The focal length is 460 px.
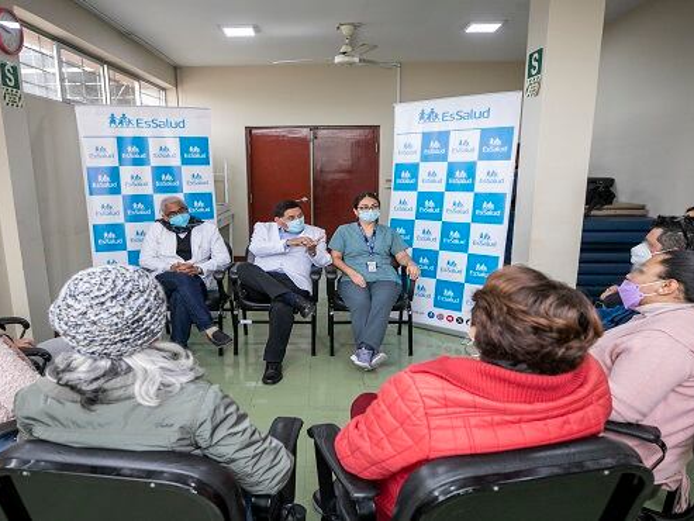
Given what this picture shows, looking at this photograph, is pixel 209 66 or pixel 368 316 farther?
pixel 209 66

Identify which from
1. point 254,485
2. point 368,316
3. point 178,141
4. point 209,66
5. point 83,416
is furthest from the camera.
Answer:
point 209,66

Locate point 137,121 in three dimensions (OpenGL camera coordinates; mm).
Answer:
(-1708, 1127, -3559)

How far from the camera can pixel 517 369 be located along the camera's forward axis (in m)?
0.94

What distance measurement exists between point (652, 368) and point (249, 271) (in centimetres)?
232

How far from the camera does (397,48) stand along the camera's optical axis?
5418 mm

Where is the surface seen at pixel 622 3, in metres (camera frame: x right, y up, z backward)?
(2.49, 2.34, -4.38)

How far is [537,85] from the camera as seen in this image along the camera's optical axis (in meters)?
2.95

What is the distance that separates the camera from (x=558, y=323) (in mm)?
897

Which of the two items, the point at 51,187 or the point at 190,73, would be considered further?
the point at 190,73

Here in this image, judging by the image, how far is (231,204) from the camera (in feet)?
20.7

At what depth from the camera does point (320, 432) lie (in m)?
1.27

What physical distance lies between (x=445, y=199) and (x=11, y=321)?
113 inches

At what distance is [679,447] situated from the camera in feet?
4.81

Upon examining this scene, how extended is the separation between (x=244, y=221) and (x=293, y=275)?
3.41 m

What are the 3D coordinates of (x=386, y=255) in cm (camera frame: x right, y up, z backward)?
(27, 4, -334)

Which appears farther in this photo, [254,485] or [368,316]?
[368,316]

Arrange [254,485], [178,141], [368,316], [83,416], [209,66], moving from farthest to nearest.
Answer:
[209,66]
[178,141]
[368,316]
[254,485]
[83,416]

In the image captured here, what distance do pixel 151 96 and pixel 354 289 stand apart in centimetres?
421

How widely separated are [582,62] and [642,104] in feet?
6.47

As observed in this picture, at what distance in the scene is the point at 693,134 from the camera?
12.2 ft

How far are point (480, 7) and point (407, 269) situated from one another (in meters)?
2.61

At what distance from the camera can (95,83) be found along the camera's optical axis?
4.26 m
